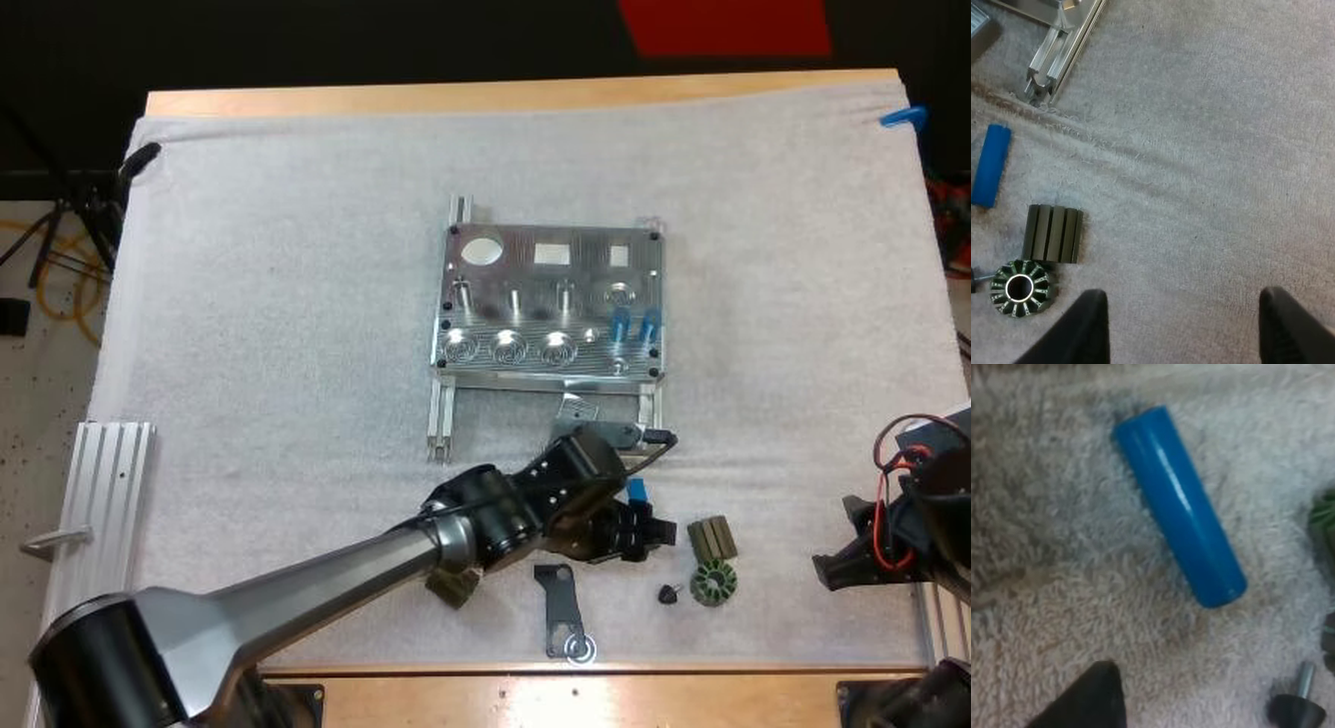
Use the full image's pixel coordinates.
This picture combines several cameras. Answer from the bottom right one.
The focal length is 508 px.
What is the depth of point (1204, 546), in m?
0.16
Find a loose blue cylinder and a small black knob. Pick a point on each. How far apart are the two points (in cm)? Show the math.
Loose blue cylinder: pixel (1180, 517), depth ~ 15.5 cm
Small black knob: pixel (1296, 707), depth ~ 18.5 cm
Offset across the image ~ 7.8 cm
Depth offset = 18.5 - 15.5 = 3.0 cm
Distance = sqrt(offset across the image**2 + depth offset**2) = sqrt(7.8**2 + 3.0**2) = 8.4 cm
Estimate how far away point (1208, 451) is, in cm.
17.4
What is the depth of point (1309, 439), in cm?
19.4
